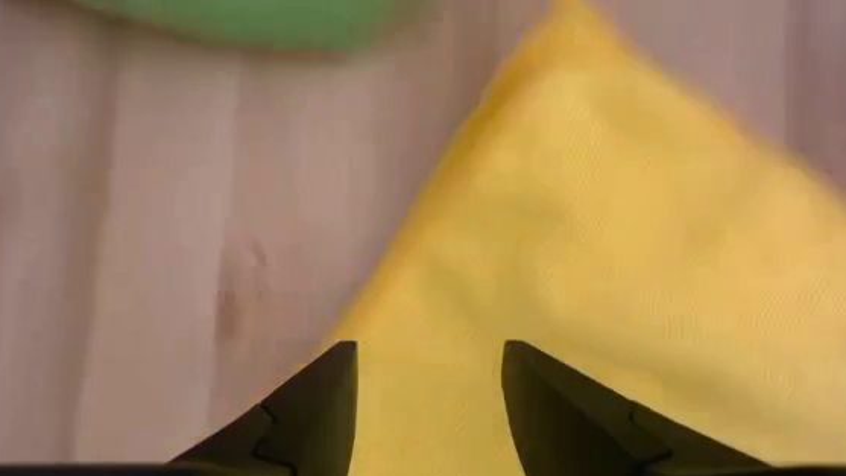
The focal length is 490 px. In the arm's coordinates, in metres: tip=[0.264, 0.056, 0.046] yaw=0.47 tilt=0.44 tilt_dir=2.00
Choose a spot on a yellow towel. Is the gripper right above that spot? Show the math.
Yellow towel: pixel (623, 239)
Spot straight below the gripper: (418, 343)
Error right in the picture: about 0.074 m
Error up in the picture: about 0.038 m
Picture right, in the arm's axes = (cos(yaw), sin(yaw)) = (cos(0.47), sin(0.47)) = (0.892, 0.453)
Picture up, in the arm's axes = (-sin(yaw), cos(yaw)) = (-0.453, 0.892)
Move = error right * picture right + error up * picture up = 0.074 * (0.892, 0.453) + 0.038 * (-0.453, 0.892) = (0.049, 0.067) m
Goal = tip + move = (0.264, 0.056) + (0.049, 0.067) = (0.313, 0.123) m
Length of the move = sqrt(0.049^2 + 0.067^2) = 0.083 m
Lined up (within 0.02 m)? 0.083 >= 0.02, so no
